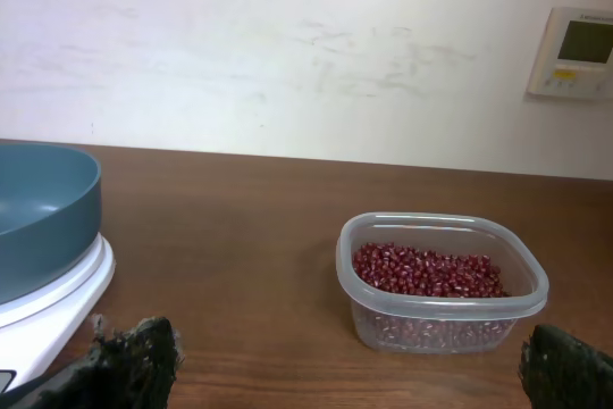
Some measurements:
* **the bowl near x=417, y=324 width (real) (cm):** 15.4
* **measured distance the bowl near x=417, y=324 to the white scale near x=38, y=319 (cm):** 27.4
